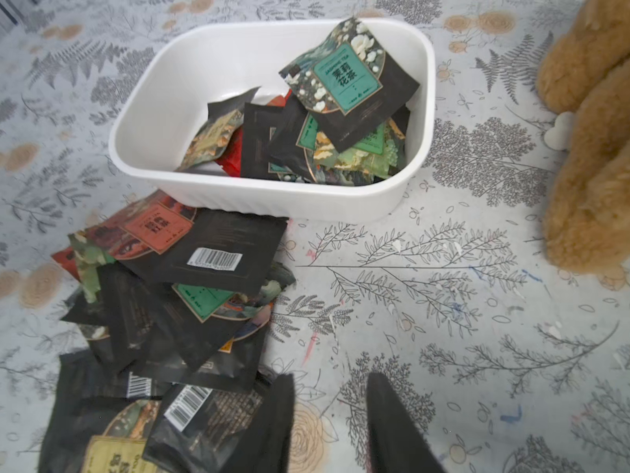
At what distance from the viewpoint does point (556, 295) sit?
174 mm

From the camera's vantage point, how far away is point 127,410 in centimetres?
18.6

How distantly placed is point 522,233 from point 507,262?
1.08 inches

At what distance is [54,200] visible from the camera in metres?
0.296

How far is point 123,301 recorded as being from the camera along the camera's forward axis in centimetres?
19.7

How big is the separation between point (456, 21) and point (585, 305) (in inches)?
12.26

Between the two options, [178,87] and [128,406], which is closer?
[128,406]

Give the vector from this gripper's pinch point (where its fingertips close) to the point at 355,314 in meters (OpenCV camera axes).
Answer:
(0.024, 0.003, 0.098)

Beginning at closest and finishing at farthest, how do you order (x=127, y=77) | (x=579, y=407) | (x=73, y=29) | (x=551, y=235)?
(x=579, y=407)
(x=551, y=235)
(x=127, y=77)
(x=73, y=29)

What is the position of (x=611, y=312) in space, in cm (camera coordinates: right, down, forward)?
(19.7, 4.7, 16.4)

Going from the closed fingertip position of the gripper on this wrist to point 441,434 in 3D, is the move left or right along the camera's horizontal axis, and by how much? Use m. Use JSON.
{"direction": "right", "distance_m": 0.071}

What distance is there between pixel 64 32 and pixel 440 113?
58.5cm

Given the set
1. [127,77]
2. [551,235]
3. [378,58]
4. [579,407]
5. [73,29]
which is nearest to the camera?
[579,407]

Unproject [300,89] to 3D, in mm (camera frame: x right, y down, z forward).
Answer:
(-12, -115, 224)

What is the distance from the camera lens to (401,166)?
219 mm

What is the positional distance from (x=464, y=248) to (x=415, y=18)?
283 mm

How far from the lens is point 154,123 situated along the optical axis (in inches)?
9.94

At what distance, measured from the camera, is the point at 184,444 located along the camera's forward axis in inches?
6.53

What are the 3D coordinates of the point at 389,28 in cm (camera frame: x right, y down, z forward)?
(6.5, -16.8, 22.5)

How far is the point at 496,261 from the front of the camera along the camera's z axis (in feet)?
0.623

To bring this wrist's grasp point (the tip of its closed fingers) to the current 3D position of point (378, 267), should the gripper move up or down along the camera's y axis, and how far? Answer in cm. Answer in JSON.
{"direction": "up", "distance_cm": 2.8}

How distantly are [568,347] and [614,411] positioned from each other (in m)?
0.035

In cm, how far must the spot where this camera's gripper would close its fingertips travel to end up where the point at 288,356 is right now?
10.4

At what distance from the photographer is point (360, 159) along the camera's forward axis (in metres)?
0.209

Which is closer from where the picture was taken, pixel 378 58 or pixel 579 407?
pixel 579 407

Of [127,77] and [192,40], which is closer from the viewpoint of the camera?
[192,40]

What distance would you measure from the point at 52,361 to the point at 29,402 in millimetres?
26
